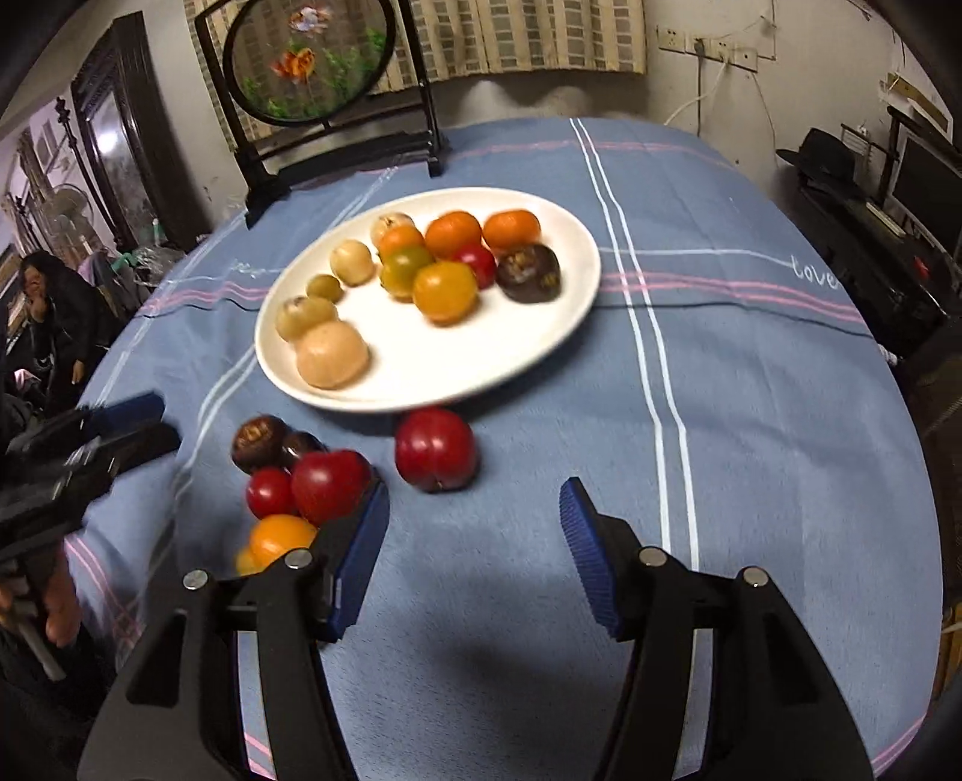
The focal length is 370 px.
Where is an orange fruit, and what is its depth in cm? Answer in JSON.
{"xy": [452, 231], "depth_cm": 25.6}
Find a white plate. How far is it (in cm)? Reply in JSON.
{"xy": [422, 364], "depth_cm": 22.6}
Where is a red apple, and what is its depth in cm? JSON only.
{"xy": [436, 454], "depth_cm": 16.0}
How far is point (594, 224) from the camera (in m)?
0.29
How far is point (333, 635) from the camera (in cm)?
6.1
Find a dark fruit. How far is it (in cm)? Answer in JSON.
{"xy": [255, 446], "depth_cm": 19.0}
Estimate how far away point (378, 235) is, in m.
0.29
